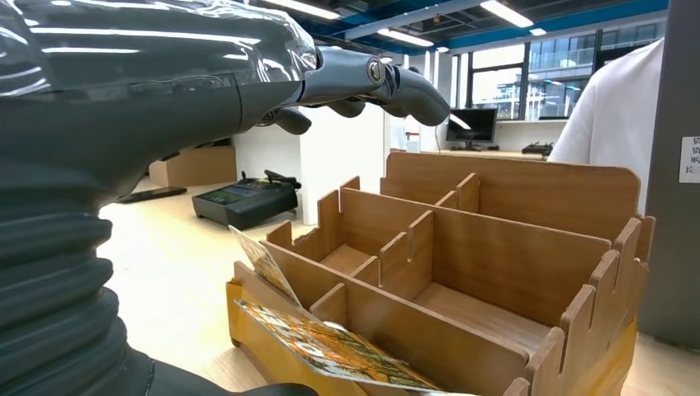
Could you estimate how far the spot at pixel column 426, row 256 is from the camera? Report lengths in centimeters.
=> 24.2 centimeters.
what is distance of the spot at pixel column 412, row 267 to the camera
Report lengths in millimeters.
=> 235 millimeters.
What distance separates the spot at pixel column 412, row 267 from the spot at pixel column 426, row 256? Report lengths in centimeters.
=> 1.5 centimeters.
